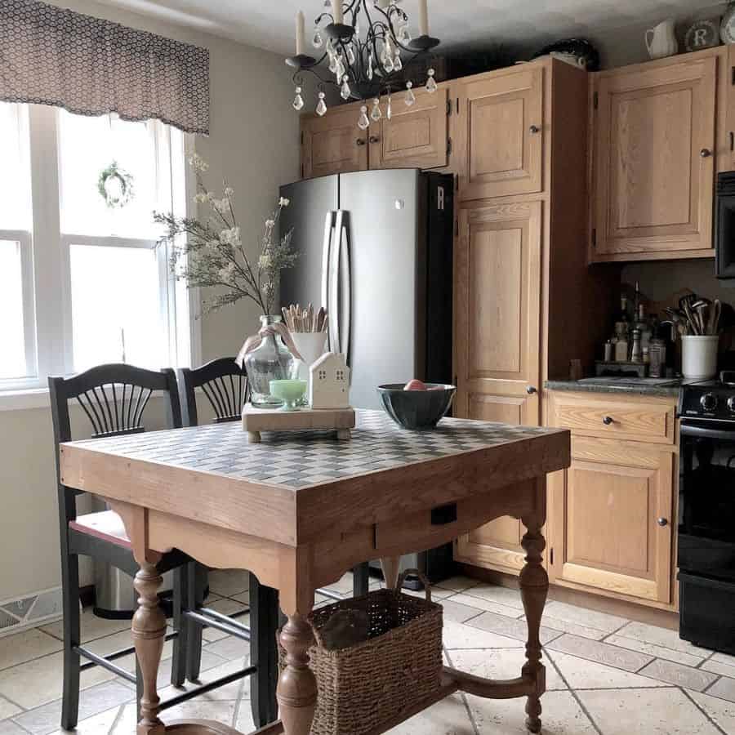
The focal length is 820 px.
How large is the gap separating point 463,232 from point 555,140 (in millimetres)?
559

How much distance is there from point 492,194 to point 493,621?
1772 mm

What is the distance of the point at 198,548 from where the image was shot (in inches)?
68.8

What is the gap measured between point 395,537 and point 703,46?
2656 mm

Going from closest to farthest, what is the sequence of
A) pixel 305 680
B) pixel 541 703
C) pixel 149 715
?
1. pixel 305 680
2. pixel 149 715
3. pixel 541 703

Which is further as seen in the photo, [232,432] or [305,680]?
[232,432]

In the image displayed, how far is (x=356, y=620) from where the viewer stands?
2.36m

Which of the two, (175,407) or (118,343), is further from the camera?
(118,343)

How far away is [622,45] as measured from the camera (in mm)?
3705

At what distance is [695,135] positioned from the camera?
3.20 meters

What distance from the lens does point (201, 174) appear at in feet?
12.3

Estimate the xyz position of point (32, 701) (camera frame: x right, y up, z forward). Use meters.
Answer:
(-1.05, -1.05, 2.56)

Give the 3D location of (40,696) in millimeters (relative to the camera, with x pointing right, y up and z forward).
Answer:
(-1041, -1046, 2596)

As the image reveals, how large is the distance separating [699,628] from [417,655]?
1.26 m

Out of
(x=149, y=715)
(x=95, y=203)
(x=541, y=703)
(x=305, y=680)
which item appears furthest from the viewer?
(x=95, y=203)

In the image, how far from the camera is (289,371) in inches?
83.9

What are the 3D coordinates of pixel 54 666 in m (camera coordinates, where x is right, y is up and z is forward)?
(-1.08, -1.03, 2.81)

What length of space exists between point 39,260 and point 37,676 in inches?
60.8

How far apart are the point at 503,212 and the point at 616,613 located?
1.72 metres

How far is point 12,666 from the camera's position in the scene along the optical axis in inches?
110

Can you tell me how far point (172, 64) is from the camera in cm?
356

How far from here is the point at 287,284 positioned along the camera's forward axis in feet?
13.1
